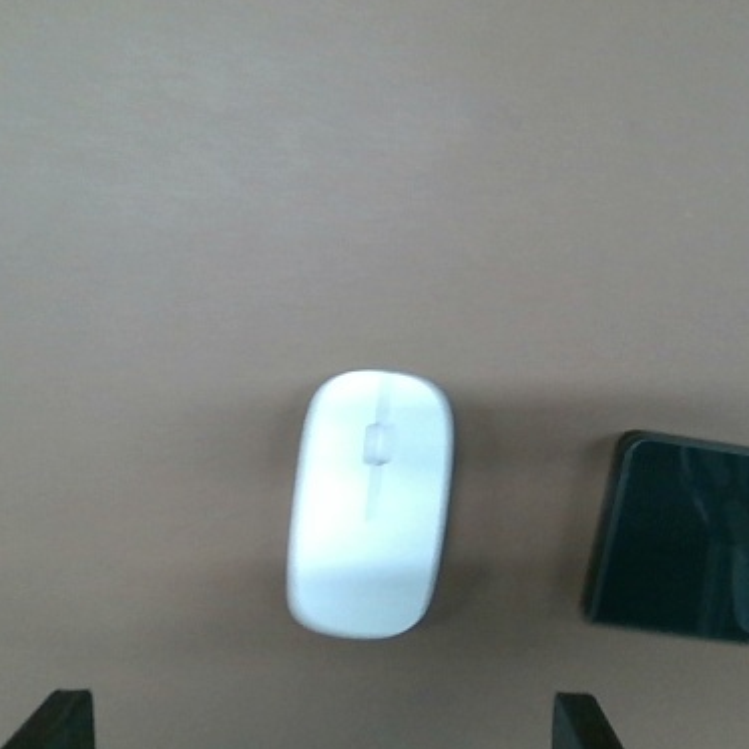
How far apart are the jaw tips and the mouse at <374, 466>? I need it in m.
0.152

